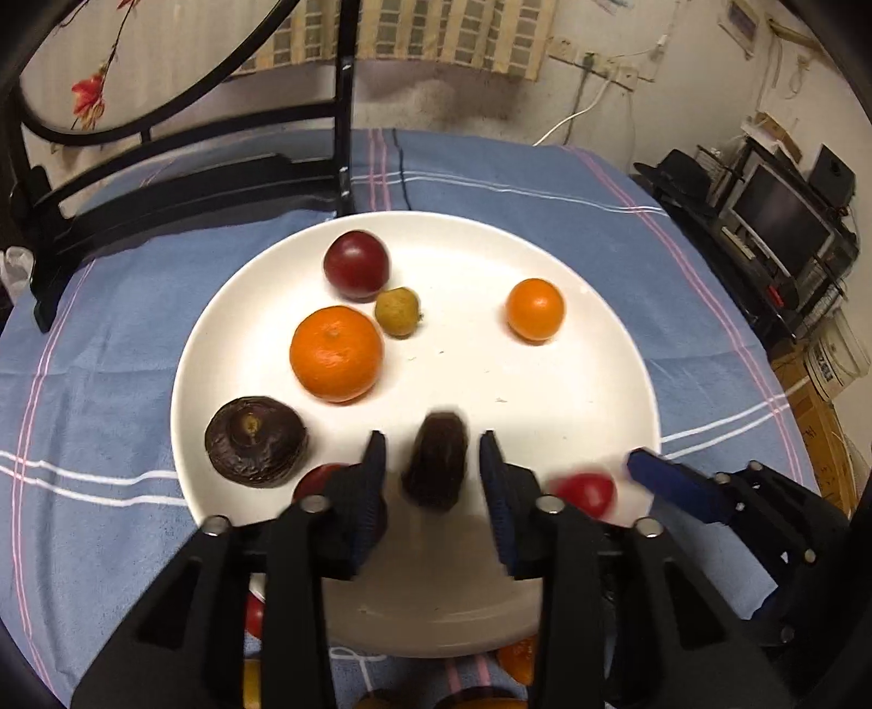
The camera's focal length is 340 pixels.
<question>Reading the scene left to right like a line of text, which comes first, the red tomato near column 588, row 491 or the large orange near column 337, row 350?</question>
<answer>The large orange</answer>
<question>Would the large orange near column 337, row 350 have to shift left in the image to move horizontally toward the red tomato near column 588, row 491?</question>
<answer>No</answer>
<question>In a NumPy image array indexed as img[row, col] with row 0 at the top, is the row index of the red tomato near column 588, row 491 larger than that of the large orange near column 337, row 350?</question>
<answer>Yes</answer>
